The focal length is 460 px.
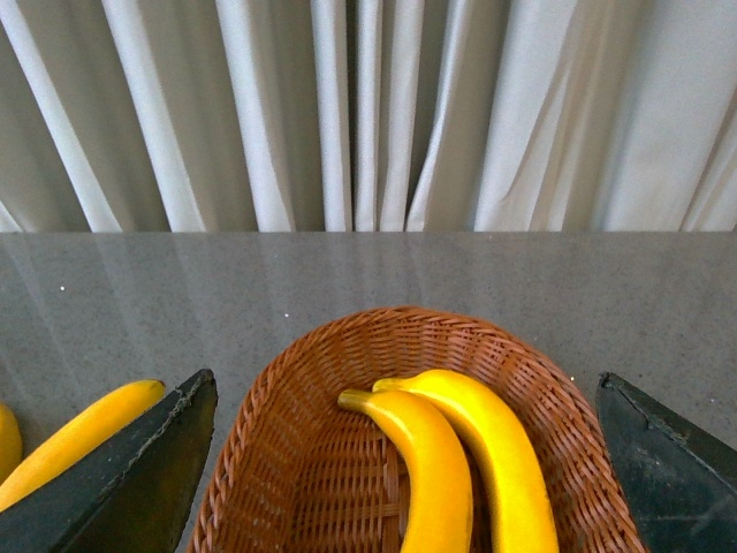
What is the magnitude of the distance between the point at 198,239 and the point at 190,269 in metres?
0.084

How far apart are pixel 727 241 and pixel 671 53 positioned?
278 mm

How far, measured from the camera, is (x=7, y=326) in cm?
49.3

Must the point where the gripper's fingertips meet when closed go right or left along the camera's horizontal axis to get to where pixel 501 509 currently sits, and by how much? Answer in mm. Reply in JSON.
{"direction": "right", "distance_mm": 70}

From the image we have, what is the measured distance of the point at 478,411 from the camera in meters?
0.317

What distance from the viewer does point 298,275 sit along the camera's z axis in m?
0.571

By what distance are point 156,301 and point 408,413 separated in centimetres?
35.3

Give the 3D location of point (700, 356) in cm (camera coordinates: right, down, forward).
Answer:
(32.2, 7.2, 44.0)

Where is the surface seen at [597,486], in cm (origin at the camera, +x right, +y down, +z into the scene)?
(13.7, 12.3, 27.3)

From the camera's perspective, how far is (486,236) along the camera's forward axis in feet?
2.123

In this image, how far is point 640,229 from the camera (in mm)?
649

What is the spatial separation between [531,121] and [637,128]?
0.482 ft

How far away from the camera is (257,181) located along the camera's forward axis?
0.617 metres

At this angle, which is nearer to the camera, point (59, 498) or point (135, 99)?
point (59, 498)

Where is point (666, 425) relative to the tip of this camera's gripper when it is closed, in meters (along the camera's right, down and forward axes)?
(0.045, 0.003, -0.020)

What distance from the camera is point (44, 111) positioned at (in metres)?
0.570

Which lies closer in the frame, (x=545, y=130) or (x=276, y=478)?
(x=276, y=478)

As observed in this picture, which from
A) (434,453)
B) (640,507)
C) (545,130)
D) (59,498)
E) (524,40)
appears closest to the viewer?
(59,498)

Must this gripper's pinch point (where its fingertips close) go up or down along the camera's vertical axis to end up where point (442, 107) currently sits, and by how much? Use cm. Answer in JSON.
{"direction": "up", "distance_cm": 23.1}

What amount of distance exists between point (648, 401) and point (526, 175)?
55.6cm

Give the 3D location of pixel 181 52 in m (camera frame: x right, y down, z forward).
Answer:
(-0.227, -0.278, 0.550)

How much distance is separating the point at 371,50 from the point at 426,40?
68 mm

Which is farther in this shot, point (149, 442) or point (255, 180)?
point (255, 180)

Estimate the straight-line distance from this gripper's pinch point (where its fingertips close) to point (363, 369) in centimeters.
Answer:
29.8

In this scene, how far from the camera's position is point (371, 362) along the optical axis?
1.295ft

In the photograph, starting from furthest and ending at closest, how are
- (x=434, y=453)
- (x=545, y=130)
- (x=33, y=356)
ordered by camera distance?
(x=545, y=130) > (x=33, y=356) > (x=434, y=453)

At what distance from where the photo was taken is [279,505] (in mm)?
299
